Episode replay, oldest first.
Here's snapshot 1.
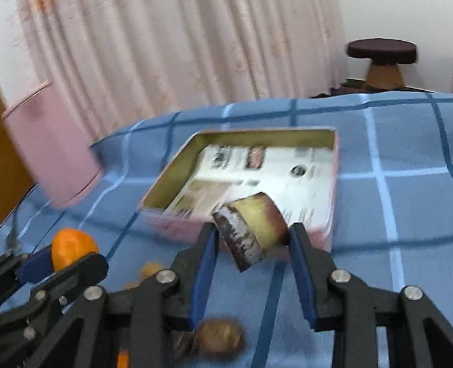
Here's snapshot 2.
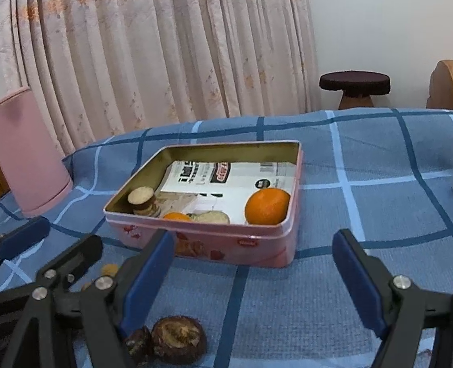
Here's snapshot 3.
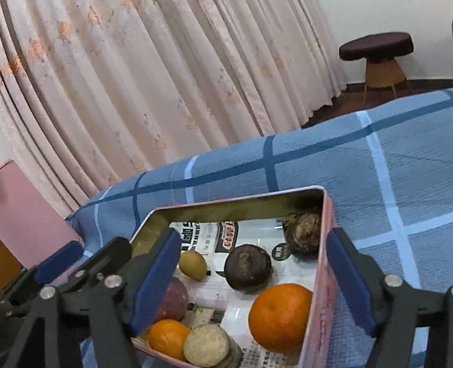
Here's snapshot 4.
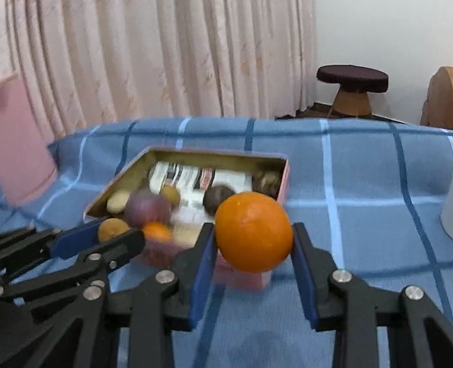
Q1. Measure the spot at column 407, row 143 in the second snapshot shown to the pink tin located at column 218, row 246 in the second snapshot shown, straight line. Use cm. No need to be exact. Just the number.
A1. 28

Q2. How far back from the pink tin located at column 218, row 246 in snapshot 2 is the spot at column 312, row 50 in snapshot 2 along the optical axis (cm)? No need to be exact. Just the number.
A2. 186

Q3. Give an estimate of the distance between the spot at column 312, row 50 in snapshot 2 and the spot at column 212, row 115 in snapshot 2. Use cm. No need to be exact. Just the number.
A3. 142

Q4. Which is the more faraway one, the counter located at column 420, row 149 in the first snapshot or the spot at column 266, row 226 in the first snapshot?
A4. counter located at column 420, row 149 in the first snapshot

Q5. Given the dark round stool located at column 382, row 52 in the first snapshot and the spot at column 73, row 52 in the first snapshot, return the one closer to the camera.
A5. spot at column 73, row 52 in the first snapshot

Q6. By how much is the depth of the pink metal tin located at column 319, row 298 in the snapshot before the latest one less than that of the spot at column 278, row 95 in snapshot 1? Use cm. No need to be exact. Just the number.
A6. 157

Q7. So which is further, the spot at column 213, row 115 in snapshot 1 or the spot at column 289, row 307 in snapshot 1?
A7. spot at column 213, row 115 in snapshot 1

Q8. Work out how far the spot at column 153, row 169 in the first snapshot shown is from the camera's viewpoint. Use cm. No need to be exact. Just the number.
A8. 41

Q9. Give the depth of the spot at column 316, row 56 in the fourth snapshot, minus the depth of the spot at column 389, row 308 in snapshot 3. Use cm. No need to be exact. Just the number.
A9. 209

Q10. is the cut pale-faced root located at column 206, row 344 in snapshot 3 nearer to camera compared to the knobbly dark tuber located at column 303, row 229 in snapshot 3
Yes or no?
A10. Yes

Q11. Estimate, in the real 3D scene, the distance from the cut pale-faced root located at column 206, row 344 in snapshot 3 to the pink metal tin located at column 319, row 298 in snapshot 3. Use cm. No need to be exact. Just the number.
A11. 8

